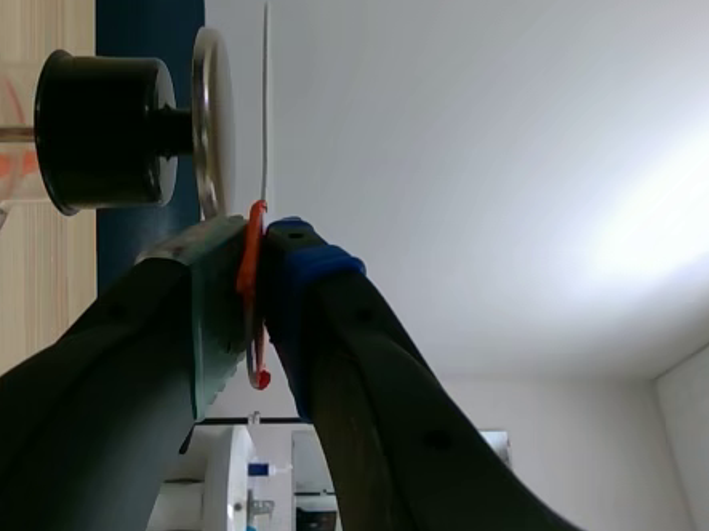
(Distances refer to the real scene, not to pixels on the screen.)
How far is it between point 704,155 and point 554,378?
4.691ft

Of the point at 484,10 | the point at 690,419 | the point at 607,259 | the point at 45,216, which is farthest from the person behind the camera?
the point at 690,419

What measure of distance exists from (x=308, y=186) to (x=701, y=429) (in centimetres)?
188.2

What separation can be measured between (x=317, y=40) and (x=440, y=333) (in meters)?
1.37

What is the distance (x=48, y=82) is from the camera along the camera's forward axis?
13.1 cm

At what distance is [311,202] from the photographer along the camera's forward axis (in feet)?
5.24

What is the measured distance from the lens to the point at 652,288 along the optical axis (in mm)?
2037

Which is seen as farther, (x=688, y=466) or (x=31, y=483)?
(x=688, y=466)

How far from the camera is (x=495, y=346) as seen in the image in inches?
94.96

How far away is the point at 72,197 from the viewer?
145 mm

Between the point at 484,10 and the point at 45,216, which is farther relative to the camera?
the point at 484,10

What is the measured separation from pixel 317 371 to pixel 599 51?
128.4cm

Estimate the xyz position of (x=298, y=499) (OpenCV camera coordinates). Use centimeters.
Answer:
(-24.9, 102.0, 279.3)

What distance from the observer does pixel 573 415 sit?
268.7 cm

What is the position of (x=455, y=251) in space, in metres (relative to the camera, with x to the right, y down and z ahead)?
(0.287, -0.042, 1.827)

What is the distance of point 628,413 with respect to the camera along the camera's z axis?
269.9 cm

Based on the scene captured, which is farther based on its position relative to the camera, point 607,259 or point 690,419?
point 690,419

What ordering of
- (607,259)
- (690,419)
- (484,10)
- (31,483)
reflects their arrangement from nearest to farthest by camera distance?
(31,483) → (484,10) → (607,259) → (690,419)

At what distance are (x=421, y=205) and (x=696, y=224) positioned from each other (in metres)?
0.76

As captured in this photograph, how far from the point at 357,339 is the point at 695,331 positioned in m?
2.58

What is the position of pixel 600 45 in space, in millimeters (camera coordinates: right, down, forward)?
(472, -423, 1197)

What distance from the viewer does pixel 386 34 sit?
1153mm

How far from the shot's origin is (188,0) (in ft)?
1.96
